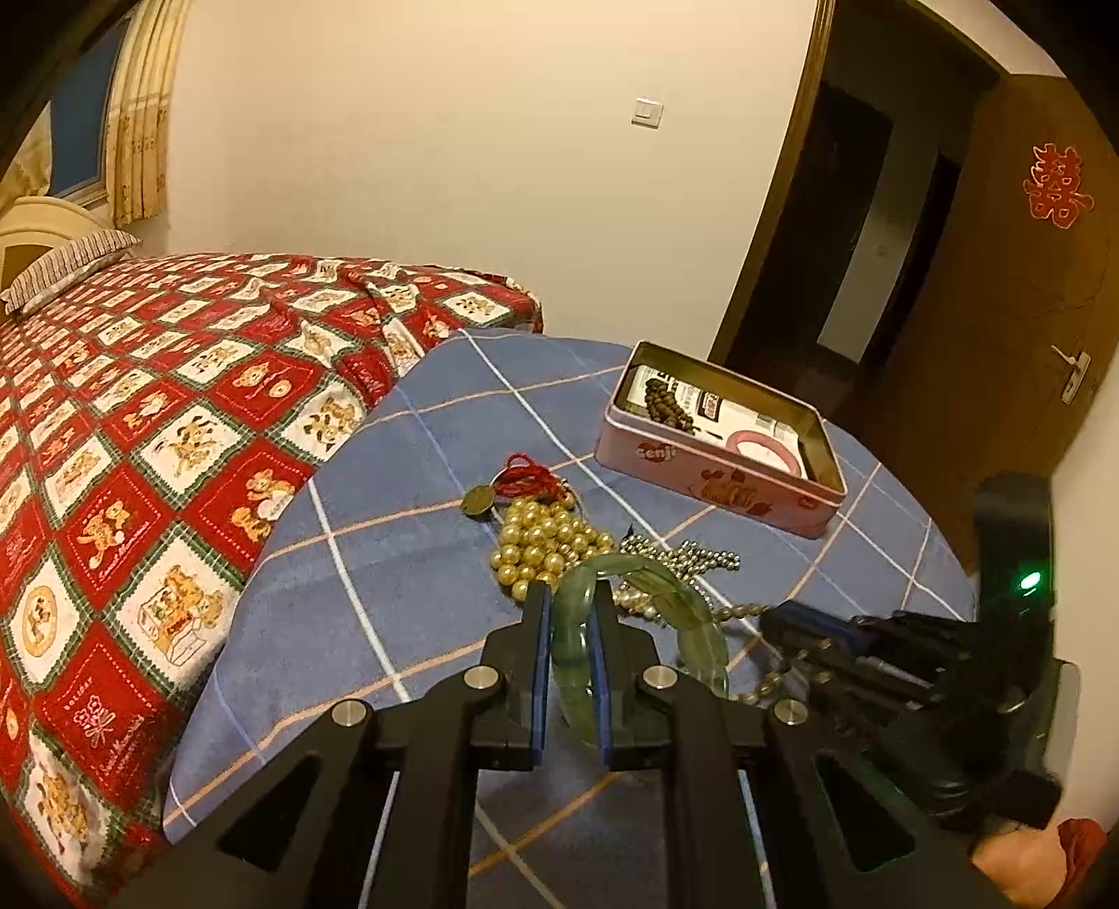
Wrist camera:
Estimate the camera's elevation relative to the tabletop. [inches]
7.3
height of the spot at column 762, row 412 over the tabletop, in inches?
1.0
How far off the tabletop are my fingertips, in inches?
3.0
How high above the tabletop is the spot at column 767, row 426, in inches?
0.6
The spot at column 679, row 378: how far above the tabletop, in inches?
0.9
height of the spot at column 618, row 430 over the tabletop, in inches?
1.2
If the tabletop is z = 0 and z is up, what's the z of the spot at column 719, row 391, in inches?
1.1
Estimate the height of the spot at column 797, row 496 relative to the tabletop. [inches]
1.5
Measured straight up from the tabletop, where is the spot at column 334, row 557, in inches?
0.0
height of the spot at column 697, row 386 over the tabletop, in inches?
0.9
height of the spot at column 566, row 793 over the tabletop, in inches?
0.0
